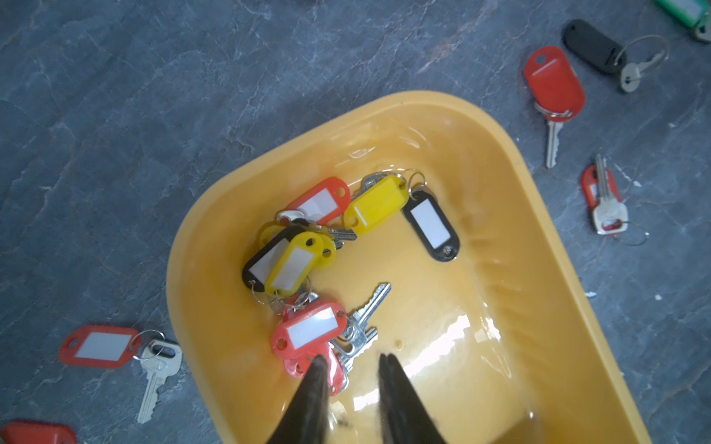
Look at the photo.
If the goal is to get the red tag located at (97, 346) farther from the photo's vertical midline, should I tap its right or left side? Right
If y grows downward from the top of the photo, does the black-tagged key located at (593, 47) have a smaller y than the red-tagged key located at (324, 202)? Yes
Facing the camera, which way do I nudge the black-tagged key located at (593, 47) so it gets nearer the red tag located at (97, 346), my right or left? Right
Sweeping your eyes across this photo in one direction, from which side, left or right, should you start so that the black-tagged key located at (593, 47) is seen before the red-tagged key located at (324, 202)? Right
